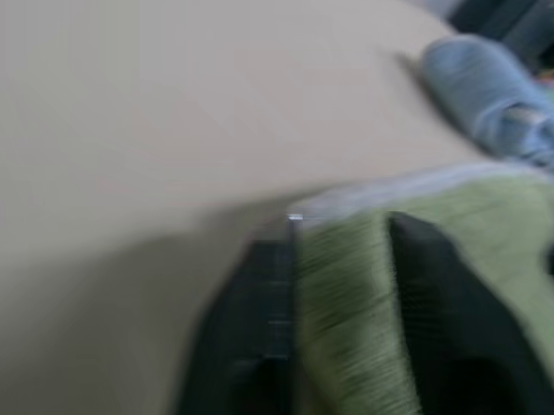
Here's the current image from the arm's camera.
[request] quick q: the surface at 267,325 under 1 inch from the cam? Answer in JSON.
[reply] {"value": false}
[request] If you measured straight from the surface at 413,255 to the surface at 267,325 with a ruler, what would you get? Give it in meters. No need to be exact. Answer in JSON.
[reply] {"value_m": 0.03}
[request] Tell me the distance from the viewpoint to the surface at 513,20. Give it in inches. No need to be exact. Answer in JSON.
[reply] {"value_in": 38}
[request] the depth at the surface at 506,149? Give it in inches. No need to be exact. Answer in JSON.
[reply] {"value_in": 12}
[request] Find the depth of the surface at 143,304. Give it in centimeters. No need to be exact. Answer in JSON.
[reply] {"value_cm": 9}
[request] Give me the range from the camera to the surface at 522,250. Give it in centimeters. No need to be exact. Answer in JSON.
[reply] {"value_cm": 15}
